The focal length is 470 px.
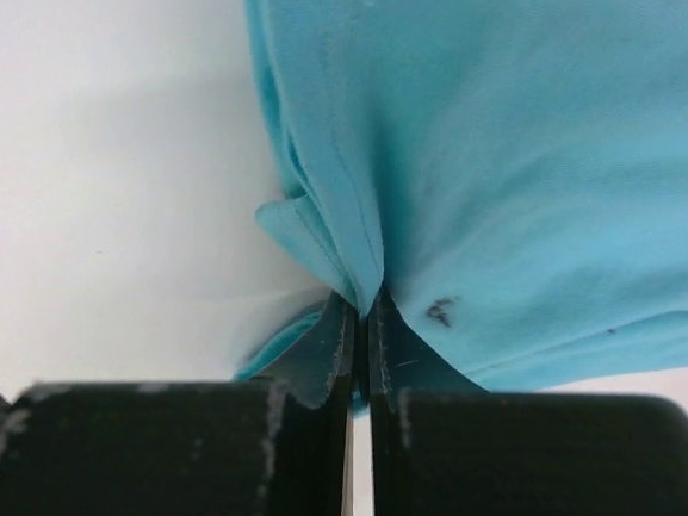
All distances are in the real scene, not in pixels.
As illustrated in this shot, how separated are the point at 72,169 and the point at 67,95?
1.9 cm

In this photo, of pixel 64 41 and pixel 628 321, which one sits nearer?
pixel 64 41

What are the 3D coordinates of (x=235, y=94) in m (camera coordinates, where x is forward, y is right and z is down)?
(0.120, -0.027, -0.041)

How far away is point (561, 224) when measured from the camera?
160 mm

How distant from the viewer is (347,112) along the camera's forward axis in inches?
5.17

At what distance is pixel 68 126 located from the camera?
0.115m

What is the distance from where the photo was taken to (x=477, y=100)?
0.135 m

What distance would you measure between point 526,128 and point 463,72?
0.027m

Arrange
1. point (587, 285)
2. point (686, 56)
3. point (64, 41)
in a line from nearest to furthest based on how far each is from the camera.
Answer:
1. point (64, 41)
2. point (686, 56)
3. point (587, 285)

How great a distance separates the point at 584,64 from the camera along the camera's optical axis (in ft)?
0.427

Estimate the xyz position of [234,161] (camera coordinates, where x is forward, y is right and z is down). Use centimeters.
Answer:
(13.0, -3.0, -2.6)

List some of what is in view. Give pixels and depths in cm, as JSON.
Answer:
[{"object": "turquoise shirt", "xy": [512, 157], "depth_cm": 14.5}, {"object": "table", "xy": [107, 181], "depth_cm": 12.5}]

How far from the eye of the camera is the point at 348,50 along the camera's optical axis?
12.3 centimetres

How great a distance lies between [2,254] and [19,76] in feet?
0.165

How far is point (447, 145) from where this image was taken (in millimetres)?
142

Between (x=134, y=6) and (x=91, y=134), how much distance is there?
1.27 inches

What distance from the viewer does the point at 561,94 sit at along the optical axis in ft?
0.443

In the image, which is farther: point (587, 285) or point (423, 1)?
point (587, 285)
